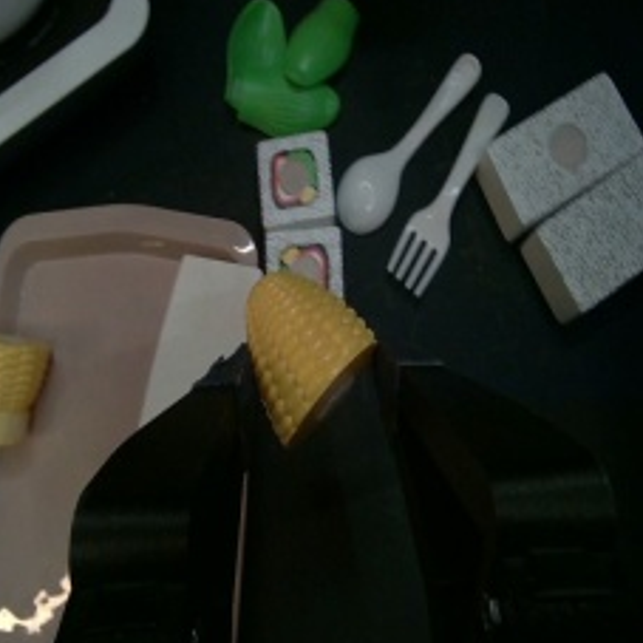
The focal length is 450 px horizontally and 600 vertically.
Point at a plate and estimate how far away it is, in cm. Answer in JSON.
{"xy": [89, 457], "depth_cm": 22.5}
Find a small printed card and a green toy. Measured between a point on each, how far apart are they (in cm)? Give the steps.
Small printed card: pixel (298, 208), depth ≈ 21.8 cm
Green toy: pixel (293, 49), depth ≈ 24.0 cm
Gap in the image plane ≈ 6.8 cm
Depth gap = 24.0 − 21.8 = 2.2 cm
Distance = √(gap in the image plane² + depth gap²) = √(6.8² + 2.2²) = 7.1 cm
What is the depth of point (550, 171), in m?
0.205
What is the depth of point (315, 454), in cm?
21.2
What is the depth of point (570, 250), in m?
0.197
